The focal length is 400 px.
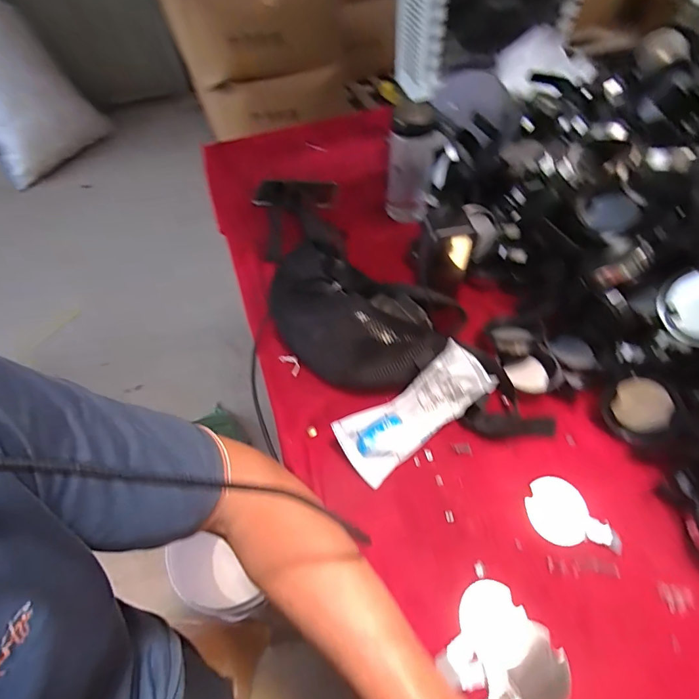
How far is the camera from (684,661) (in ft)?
1.077

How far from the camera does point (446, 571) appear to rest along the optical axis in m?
0.374

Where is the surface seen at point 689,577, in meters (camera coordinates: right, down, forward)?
(0.310, 0.208, 0.358)

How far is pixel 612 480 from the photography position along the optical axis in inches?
16.24

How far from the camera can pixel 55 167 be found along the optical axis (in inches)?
86.81

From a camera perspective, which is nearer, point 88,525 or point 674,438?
point 88,525

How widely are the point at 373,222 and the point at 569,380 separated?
42.9 centimetres

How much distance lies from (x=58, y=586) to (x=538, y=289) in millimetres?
549

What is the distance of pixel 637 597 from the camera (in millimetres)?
353

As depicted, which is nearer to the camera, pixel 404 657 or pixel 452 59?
pixel 404 657

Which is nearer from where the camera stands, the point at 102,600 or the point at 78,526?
the point at 78,526

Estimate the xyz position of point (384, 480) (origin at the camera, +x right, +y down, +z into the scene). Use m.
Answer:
(0.038, 0.139, 0.424)

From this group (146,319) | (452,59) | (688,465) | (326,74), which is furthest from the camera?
(326,74)

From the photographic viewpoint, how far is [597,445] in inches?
17.01

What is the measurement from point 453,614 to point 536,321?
355mm

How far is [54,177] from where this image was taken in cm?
223.0

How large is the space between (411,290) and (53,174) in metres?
2.600

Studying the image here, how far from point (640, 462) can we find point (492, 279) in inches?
11.39

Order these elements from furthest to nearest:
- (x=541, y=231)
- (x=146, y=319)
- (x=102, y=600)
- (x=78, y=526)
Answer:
(x=146, y=319) → (x=541, y=231) → (x=102, y=600) → (x=78, y=526)

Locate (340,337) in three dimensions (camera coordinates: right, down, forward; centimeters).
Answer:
(-1.1, -1.5, 49.8)

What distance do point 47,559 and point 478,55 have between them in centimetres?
181.0

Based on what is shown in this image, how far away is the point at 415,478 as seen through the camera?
0.424 m

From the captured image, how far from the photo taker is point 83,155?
7.366ft
